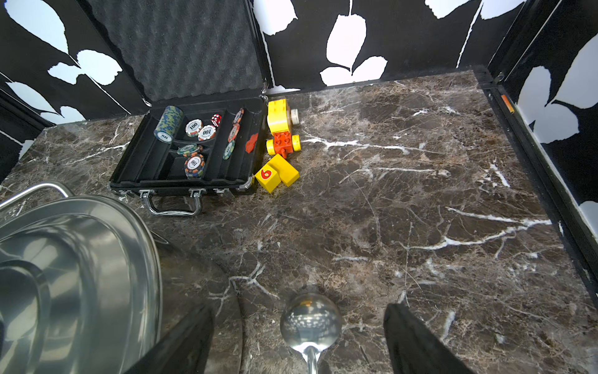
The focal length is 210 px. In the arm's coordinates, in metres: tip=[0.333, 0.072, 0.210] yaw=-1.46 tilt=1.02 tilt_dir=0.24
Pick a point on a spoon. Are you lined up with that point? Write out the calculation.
Spoon: at (310, 320)
Going straight down, the gripper lands at: (327, 322)
Gap right in the picture: about -0.020 m
Gap up in the picture: about 0.002 m
Picture right, in the arm's axes = (cos(yaw), sin(yaw)) = (cos(-1.46), sin(-1.46)) = (0.111, -0.994)
Picture up, in the arm's axes = (-sin(yaw), cos(yaw)) = (0.994, 0.111)
Move = gap right * picture right + gap up * picture up = -0.020 * (0.111, -0.994) + 0.002 * (0.994, 0.111) = (0.000, 0.020) m
New position = tip + move = (0.333, 0.072) + (0.000, 0.020) = (0.333, 0.092) m
Distance to move = sqrt(0.000^2 + 0.020^2) = 0.02000 m
Lined up (within 0.02 m)? 0.02000 >= 0.02, so no
